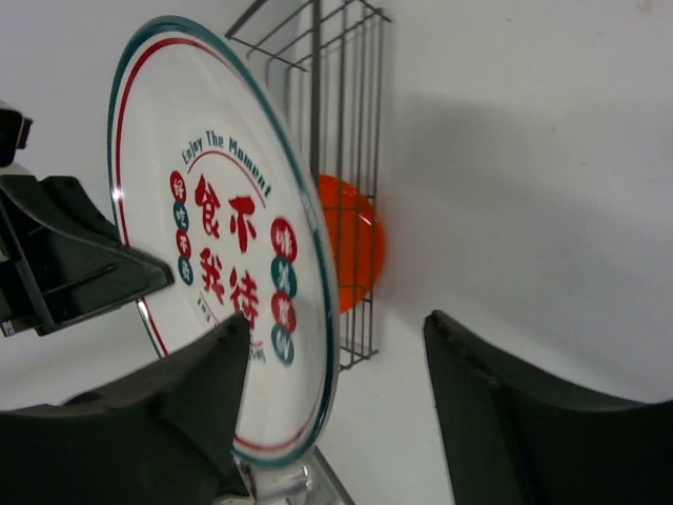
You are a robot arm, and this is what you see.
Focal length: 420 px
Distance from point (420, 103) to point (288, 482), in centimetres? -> About 50 cm
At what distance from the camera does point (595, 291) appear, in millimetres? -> About 271 mm
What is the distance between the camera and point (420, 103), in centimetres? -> About 40 cm
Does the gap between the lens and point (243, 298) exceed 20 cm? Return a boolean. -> False
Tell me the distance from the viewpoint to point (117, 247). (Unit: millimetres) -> About 245 mm
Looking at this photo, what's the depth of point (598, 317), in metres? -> About 0.27 m
